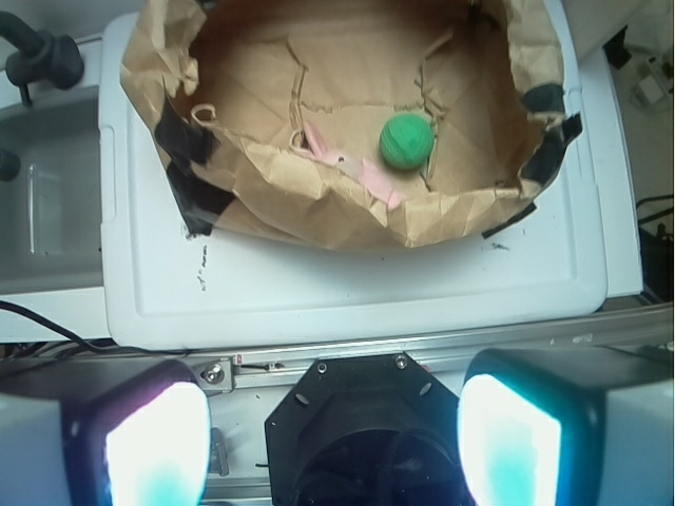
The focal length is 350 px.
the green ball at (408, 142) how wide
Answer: ~0.040 m
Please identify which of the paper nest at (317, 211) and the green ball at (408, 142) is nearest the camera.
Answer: the paper nest
